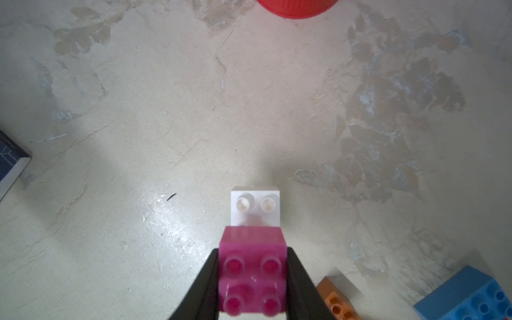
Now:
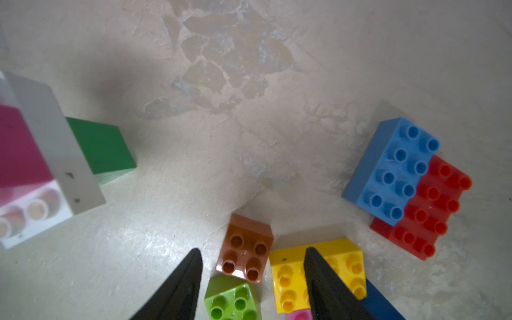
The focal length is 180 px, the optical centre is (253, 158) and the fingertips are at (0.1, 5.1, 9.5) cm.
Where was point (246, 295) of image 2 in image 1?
out of view
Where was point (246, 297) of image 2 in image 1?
out of view
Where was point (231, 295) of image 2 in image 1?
out of view
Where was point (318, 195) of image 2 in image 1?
[395, 296]
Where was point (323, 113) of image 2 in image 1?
[424, 237]
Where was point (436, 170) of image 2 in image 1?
out of view
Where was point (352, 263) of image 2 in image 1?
out of view
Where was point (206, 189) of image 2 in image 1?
[313, 250]
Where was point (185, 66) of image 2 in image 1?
[337, 156]
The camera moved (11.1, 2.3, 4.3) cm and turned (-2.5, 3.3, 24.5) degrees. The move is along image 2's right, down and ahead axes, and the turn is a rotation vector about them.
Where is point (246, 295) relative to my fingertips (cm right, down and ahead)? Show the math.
Same point in image 1: out of view, so can't triangulate
Depth ≈ 12.3 cm
Right of the camera ≈ -0.4 cm
Down from the camera ≈ 8.7 cm
From the fingertips = (right, down, depth) - fingertips = (-0.4, 8.7, 12.3) - (0.1, 5.1, 9.5) = (-0.5, 3.6, 2.8) cm
Is that point where the fingertips would close? no
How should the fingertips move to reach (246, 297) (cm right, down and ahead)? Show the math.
Same point in image 1: out of view, so can't triangulate
Depth ≈ 12.1 cm
Right of the camera ≈ -0.5 cm
Down from the camera ≈ 8.7 cm
From the fingertips = (right, down, depth) - fingertips = (-0.5, 8.7, 12.1) - (0.1, 5.1, 9.5) = (-0.6, 3.6, 2.6) cm
Is that point where the fingertips would close? no
